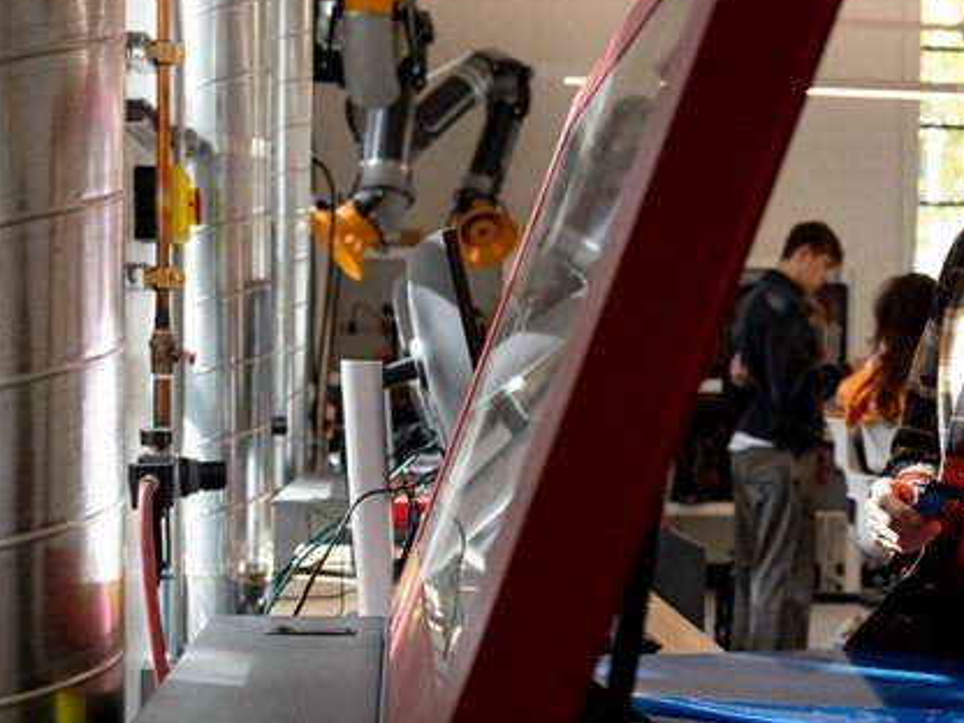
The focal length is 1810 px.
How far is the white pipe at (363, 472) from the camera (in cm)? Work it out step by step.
Endpoints: (362, 358), (375, 617)
True span ≈ 29.1 cm
Apparent span = sqrt((375 - 362)^2 + (617 - 358)^2) = 259 px
Depth = focal length * true span / apparent span = 1810 * 29.1 / 259 = 203.4 cm
